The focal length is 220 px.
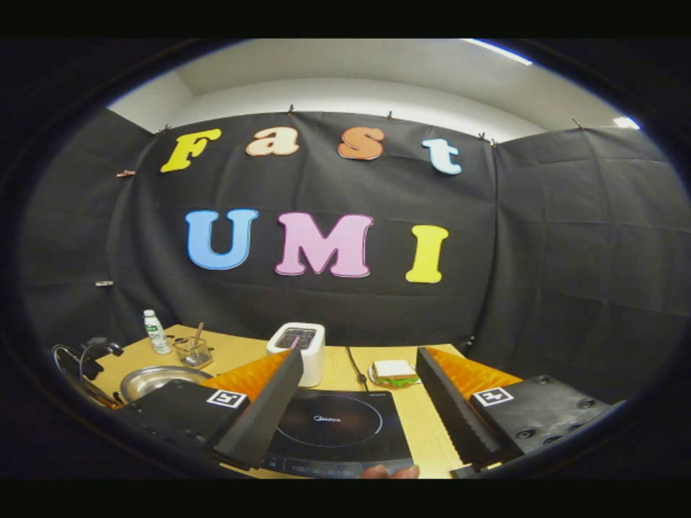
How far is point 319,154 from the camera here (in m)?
0.804

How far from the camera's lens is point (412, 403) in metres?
0.381

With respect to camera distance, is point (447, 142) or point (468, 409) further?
point (447, 142)

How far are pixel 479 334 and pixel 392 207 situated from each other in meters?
0.779

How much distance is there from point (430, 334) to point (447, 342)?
116 mm

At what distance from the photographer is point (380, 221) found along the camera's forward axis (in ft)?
2.689

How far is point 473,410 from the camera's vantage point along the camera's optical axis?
0.053m

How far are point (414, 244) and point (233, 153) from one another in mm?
949

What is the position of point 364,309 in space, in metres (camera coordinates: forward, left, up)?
(0.836, -0.074, -0.225)

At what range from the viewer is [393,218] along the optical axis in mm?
821

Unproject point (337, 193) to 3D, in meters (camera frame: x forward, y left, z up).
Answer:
(0.813, 0.035, 0.288)

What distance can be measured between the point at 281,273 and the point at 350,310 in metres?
0.318

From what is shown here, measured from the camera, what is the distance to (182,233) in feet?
2.477

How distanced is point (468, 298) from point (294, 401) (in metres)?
0.837

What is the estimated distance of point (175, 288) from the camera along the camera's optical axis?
2.492 feet

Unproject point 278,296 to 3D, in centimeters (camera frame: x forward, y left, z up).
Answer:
(83.2, 27.1, -16.6)

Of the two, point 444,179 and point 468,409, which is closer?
point 468,409

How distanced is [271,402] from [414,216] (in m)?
0.853

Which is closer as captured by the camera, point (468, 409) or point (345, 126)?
point (468, 409)

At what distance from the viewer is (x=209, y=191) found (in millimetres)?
783

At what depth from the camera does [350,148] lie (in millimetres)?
804
